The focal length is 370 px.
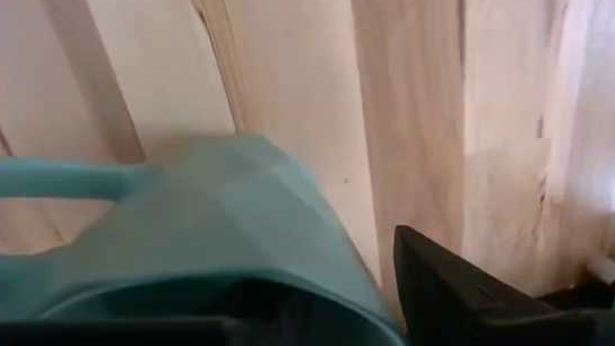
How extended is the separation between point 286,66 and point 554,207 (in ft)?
0.506

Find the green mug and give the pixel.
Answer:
(214, 247)

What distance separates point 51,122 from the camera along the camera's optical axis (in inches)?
5.40

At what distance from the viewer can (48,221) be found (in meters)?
0.153

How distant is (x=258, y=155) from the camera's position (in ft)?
0.448

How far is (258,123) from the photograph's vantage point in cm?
14.7

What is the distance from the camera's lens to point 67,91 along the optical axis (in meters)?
0.134

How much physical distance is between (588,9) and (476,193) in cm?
8.8

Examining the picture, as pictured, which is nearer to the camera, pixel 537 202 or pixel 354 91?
pixel 354 91

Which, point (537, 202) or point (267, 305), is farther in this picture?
point (537, 202)

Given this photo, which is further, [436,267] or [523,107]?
[523,107]

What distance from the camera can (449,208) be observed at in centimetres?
17.5

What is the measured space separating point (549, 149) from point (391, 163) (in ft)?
0.259

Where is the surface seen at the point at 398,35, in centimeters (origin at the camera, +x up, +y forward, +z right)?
(5.3, 14.0, 3.5)

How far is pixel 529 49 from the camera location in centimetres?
14.9

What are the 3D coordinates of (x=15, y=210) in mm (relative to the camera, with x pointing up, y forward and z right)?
(-15, 150, -117)

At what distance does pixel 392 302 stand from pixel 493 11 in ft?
0.476

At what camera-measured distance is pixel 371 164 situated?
0.526 feet
